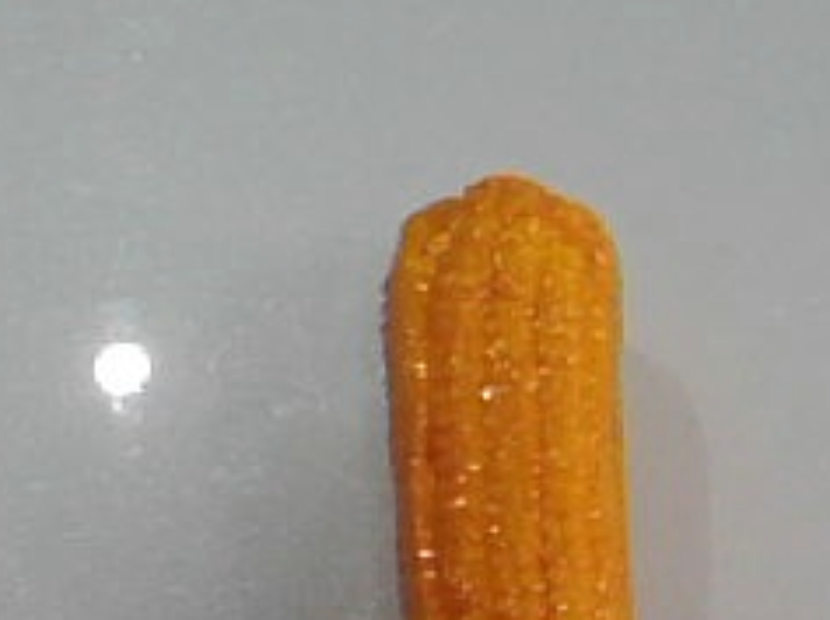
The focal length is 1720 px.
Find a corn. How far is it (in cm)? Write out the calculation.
Location: (506, 271)
Edges: (402, 551), (626, 542)
Apparent span = sqrt((626 - 402)^2 + (551 - 542)^2) = 224 px
Real span: about 4.0 cm
Distance = focal length * real span / apparent span = 1720 * 4.0 / 224 = 30.7 cm
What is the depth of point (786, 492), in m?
0.338
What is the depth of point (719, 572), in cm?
33.3
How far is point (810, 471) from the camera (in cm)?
33.9
